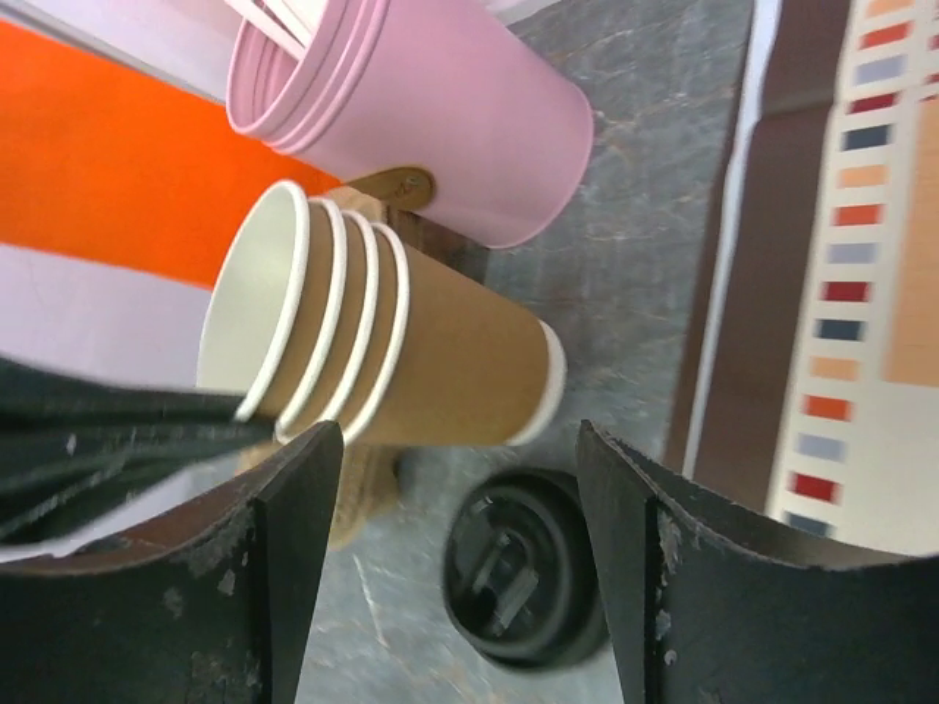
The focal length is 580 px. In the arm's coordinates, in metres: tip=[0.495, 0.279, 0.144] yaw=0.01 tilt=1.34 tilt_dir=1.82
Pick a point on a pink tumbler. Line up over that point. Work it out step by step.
Pink tumbler: pixel (440, 101)
Spot straight below the gripper: (683, 482)
Error right in the image ≈ -0.036 m
Error up in the image ≈ 0.155 m
Image right, in the arm's axes = (cos(yaw), sin(yaw)) = (cos(0.01), sin(0.01)) = (1.000, 0.010)
Image up, in the arm's axes = (-sin(yaw), cos(yaw)) = (-0.010, 1.000)
Move = error right * image right + error up * image up = -0.036 * (1.000, 0.010) + 0.155 * (-0.010, 1.000) = (-0.038, 0.155) m
New position = tip + move = (0.495, 0.279) + (-0.038, 0.155) = (0.457, 0.434) m
Distance to move = sqrt((-0.038)^2 + 0.155^2) = 0.160 m
Lined up already (within 0.02 m)? 0.160 >= 0.02, so no
